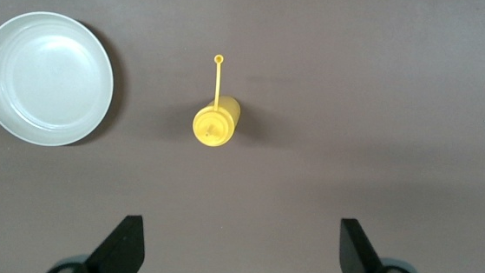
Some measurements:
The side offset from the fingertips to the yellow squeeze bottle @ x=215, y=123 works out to 0.04 meters left.
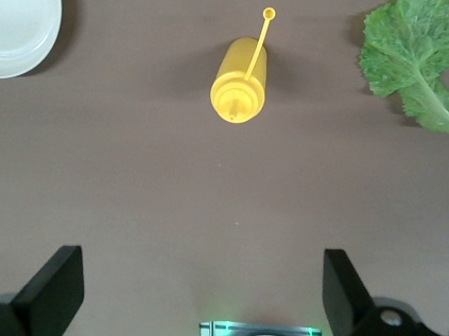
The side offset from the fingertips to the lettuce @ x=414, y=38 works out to 0.21 meters right.
